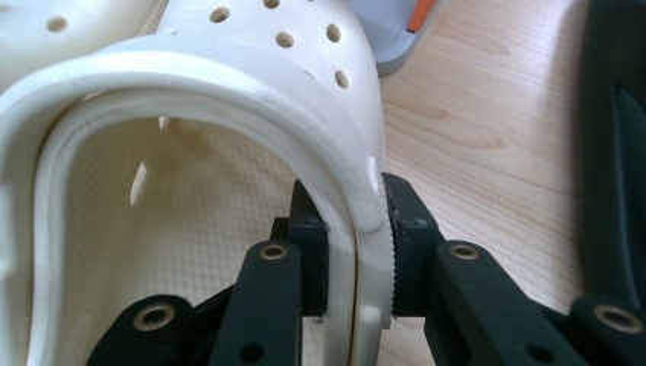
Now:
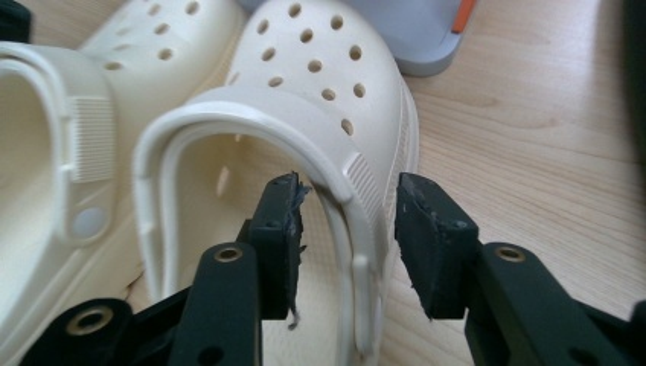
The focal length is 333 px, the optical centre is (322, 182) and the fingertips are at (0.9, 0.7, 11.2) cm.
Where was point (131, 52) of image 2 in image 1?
[9, 17]
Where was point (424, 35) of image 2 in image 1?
[377, 31]
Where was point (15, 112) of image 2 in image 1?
out of view
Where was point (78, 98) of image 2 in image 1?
out of view
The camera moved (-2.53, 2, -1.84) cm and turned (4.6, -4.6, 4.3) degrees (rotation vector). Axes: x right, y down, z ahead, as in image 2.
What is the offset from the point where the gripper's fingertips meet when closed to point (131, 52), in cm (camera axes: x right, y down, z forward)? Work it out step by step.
Same point in image 1: (9, 17)
Lens distortion: small
Without the rotation = (9, 17) rotated by (-4.6, 4.6, -4.3) degrees = (55, 79)
Shift in x = 55 − 131 = -76 px
Pixels from centre = 55 − 322 = -267 px
Depth = (focal length × move right − pixels from centre × move ahead) / shift = (333 × (-2.53) − (-267) × (-1.84)) / (-76) = (-842.49 − 491.28) / (-76) = -1333.77 / (-76) = 17.5 cm
Right of the camera = (x − centre x) × depth / focal length = (131 − 322) × 17.5 / 333 = -10.0 cm
Down from the camera = (y − centre y) × depth / focal length = (52 − 182) × 17.5 / 333 = -6.8 cm
From the fingertips = (right, down, depth) − fingertips = (-10.0, -6.8, 17.5) − (0.9, 0.7, 11.2) = (-10.9, -7.5, 6.3) cm
Between the fingers? no
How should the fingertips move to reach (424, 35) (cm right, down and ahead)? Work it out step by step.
Same point in image 1: (377, 31)
Lens distortion: small
Without the rotation = (377, 31) rotated by (-4.6, 4.6, -4.3) degrees = (392, 56)
Shift in x = 392 − 424 = -32 px
Pixels from centre = 392 − 322 = 70 px
Depth = (focal length × move right − pixels from centre × move ahead) / shift = (333 × (-2.53) − 70 × (-1.84)) / (-32) = (-842.49 − (-128.8)) / (-32) = -713.69 / (-32) = 22.3 cm
Right of the camera = (x − centre x) × depth / focal length = (424 − 322) × 22.3 / 333 = 6.8 cm
Down from the camera = (y − centre y) × depth / focal length = (35 − 182) × 22.3 / 333 = -9.8 cm
From the fingertips = (right, down, depth) − fingertips = (6.8, -9.8, 22.3) − (0.9, 0.7, 11.2) = (5.9, -10.5, 11.1) cm
Between the fingers? no
